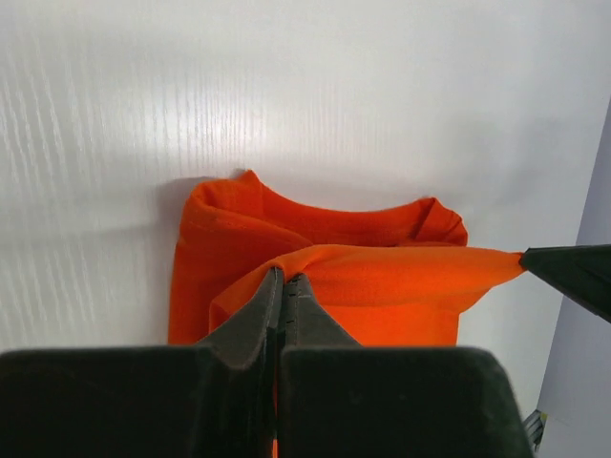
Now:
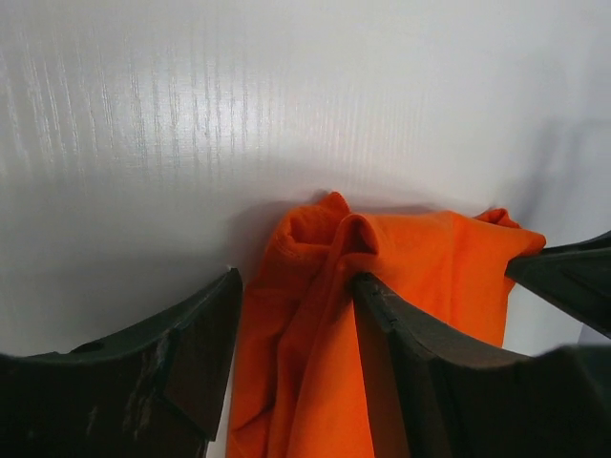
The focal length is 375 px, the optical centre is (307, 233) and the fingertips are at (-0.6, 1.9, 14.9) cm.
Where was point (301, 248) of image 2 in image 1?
[217, 211]
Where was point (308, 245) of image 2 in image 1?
[223, 210]
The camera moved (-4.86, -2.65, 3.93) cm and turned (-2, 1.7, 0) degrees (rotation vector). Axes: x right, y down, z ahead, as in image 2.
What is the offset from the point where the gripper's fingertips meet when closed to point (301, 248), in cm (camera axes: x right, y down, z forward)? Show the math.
In image 1: (217, 211)
Lens distortion: small
Without the rotation = (217, 211) rotated by (2, -1.7, 0) degrees = (205, 198)
Disparity in x = 205 − 301 = -96 px
Pixels from centre = 205 − 307 = -102 px
Depth = (focal length × move right − pixels from centre × move ahead) ÷ disparity = (375 × (-4.86) − (-102) × 3.93) ÷ (-96) = (-1822.5 − (-400.86)) ÷ (-96) = -1421.64 ÷ (-96) = 14.8 cm
Right of the camera = (x − centre x) × depth ÷ focal length = (301 − 307) × 14.8 ÷ 375 = -0.2 cm
Down from the camera = (y − centre y) × depth ÷ focal length = (248 − 233) × 14.8 ÷ 375 = 0.6 cm
Offset = (right, down, depth) − fingertips = (-0.2, 0.6, 14.8) − (-0.6, 1.9, 14.9) = (0.4, -1.3, -0.1) cm
Between the fingers? maybe
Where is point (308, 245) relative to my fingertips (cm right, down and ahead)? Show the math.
In image 1: (223, 210)
Lens distortion: small
Without the rotation = (223, 210) rotated by (2, -1.7, 0) degrees = (211, 197)
Disparity in x = 211 − 308 = -97 px
Pixels from centre = 211 − 307 = -96 px
Depth = (focal length × move right − pixels from centre × move ahead) ÷ disparity = (375 × (-4.86) − (-96) × 3.93) ÷ (-97) = (-1822.5 − (-377.28)) ÷ (-97) = -1445.22 ÷ (-97) = 14.9 cm
Right of the camera = (x − centre x) × depth ÷ focal length = (308 − 307) × 14.9 ÷ 375 = 0.0 cm
Down from the camera = (y − centre y) × depth ÷ focal length = (245 − 233) × 14.9 ÷ 375 = 0.5 cm
Offset = (right, down, depth) − fingertips = (0.0, 0.5, 14.9) − (-0.6, 1.9, 14.9) = (0.6, -1.4, 0.0) cm
Between the fingers? maybe
